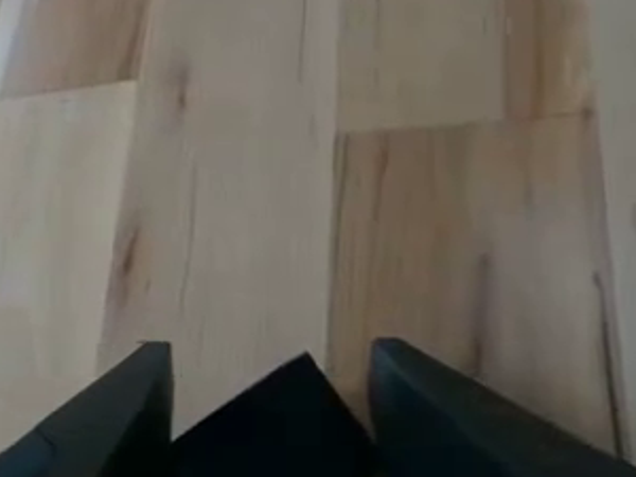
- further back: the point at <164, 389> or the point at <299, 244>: point at <299, 244>
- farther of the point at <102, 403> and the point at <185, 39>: point at <185, 39>
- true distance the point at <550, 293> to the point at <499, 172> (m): 0.022
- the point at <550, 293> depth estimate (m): 0.112
